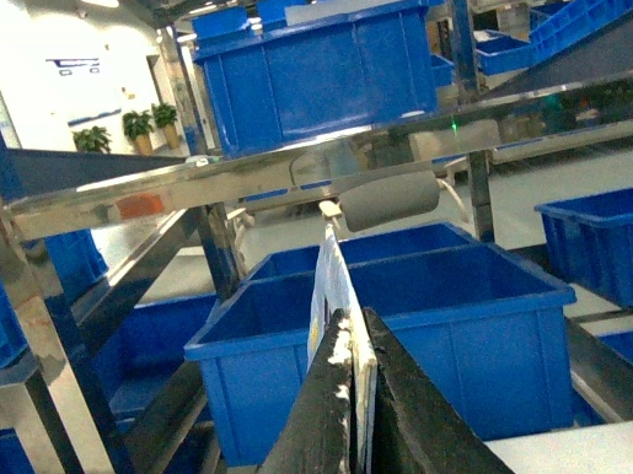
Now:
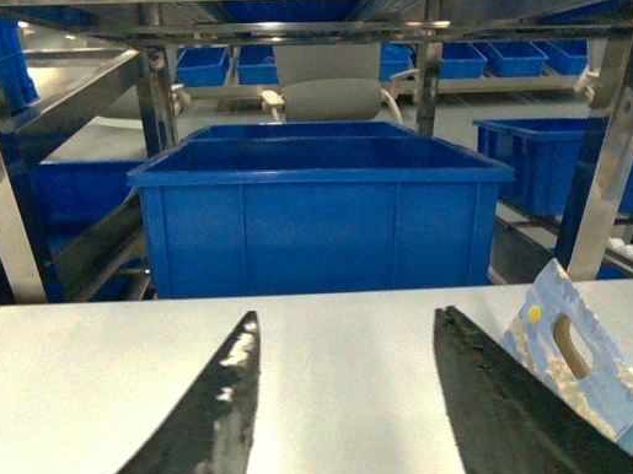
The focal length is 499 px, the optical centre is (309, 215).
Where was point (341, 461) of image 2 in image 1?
out of view
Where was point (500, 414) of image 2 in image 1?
on the gripper
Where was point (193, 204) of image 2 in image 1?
[248, 369]
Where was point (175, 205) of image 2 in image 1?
[231, 372]
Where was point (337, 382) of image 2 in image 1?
out of view
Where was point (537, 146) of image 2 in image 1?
[607, 233]
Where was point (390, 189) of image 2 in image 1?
[442, 329]
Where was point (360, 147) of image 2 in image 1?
[415, 265]
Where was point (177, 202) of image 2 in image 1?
[233, 368]
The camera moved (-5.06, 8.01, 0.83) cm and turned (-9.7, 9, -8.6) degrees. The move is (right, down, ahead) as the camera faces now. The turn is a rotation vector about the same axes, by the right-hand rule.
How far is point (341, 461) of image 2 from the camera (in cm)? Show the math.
In image 1: out of view, so can't triangulate
Depth by eye: about 38.3 cm
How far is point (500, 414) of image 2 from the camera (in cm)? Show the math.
In image 1: it moves with the camera, so can't triangulate
Depth by eye: about 7.7 cm
